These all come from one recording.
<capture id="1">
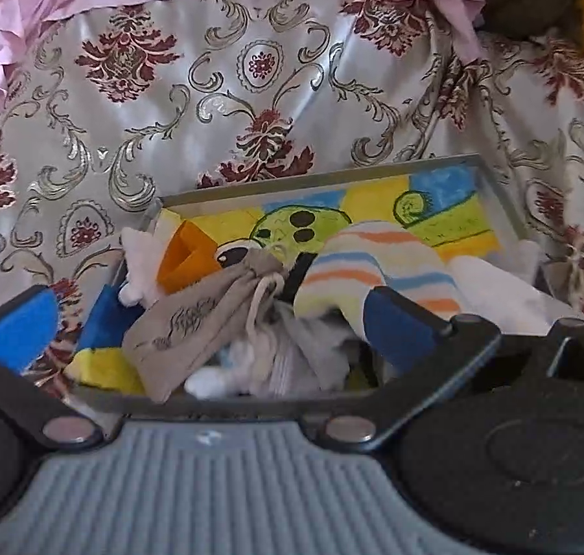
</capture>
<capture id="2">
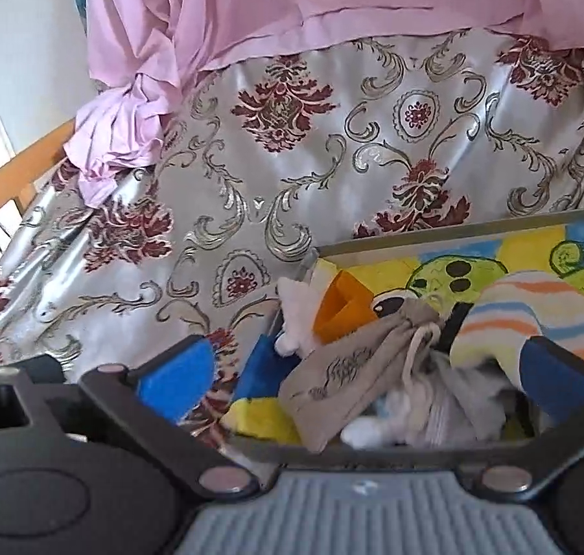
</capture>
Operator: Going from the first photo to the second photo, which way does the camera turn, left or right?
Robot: left
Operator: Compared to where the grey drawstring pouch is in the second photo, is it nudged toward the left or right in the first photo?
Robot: left
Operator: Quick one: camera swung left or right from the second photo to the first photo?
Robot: right
